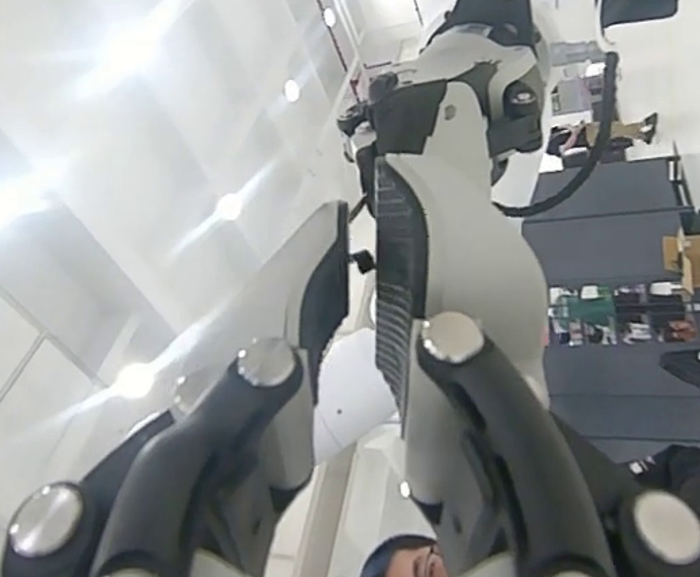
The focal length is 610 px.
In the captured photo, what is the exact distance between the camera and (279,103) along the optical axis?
5.803m

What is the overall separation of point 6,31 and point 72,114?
65.2cm

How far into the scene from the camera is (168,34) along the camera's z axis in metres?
4.743

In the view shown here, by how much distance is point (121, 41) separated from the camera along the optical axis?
4.330 meters

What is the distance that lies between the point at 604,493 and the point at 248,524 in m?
0.047

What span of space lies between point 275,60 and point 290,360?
6125 mm

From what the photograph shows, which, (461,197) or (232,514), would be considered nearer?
(232,514)

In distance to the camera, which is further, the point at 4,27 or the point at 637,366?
the point at 637,366

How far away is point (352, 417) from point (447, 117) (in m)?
0.414

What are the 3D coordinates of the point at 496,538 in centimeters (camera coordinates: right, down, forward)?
(1.8, 2.9, 7.9)

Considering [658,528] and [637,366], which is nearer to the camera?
[658,528]

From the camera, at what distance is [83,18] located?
4133 millimetres

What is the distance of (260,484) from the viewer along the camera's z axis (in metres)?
0.089

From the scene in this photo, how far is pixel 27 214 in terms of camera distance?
4.155 metres

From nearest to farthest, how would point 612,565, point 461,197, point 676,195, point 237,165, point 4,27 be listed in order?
point 612,565, point 461,197, point 4,27, point 676,195, point 237,165

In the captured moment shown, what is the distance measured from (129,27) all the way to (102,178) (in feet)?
3.876

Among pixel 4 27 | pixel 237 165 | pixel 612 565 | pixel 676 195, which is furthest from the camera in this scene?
pixel 237 165

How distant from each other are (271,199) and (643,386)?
3553 mm

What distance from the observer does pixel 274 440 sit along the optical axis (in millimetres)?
89

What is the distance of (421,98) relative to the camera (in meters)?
0.194

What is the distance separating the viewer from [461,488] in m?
0.090

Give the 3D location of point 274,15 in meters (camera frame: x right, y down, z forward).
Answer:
(-0.760, -2.753, 5.674)

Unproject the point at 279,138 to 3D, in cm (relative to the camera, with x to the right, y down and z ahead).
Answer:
(-69.7, -153.0, 585.9)
